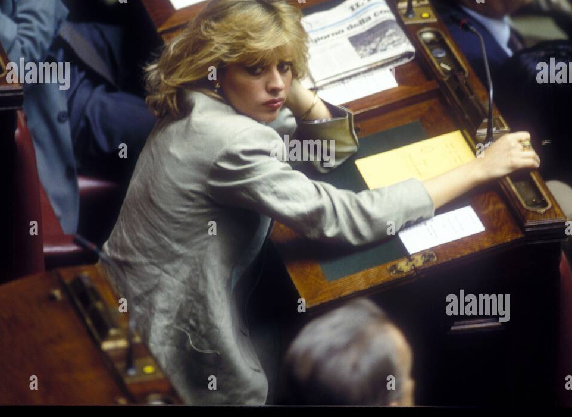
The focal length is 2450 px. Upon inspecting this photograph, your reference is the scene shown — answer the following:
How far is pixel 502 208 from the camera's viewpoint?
7820mm

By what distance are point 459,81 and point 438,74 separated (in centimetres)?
8

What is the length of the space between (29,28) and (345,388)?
1.62 m

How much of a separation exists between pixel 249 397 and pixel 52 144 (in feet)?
3.53

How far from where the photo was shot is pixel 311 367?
7.58m

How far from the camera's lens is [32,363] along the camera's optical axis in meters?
7.71

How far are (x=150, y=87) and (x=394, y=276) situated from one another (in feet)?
3.54

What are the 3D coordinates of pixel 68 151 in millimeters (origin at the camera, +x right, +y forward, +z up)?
(-729, 8214, 192)

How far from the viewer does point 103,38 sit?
8.42 m

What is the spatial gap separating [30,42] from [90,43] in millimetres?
300

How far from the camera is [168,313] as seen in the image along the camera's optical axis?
25.6ft

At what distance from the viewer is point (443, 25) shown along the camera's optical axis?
8.51 metres

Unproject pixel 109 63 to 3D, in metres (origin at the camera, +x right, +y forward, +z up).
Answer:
(-0.60, 8.37, 0.50)

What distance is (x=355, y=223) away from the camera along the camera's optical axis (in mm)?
7711

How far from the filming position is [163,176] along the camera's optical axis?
25.6 ft

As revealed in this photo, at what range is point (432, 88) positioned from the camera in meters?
8.29

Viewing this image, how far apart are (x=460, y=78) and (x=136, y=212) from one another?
122 cm

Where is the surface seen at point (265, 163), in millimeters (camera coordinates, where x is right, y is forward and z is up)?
(-63, 7613, 141)
